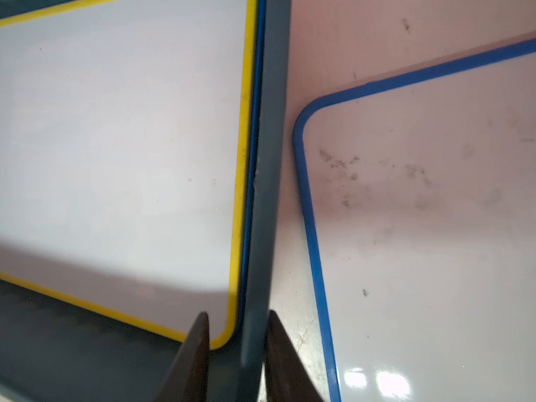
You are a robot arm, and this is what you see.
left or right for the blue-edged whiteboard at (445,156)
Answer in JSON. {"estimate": "right"}
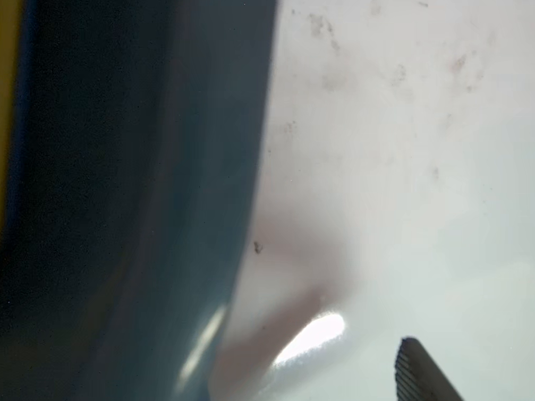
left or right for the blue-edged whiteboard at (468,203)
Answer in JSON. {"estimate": "right"}
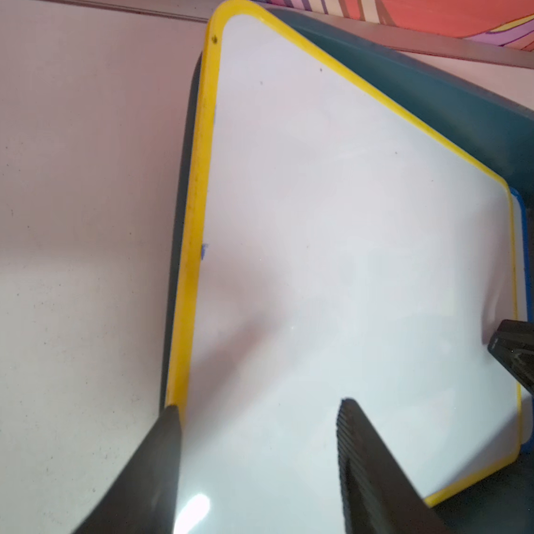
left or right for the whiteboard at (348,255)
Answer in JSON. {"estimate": "right"}
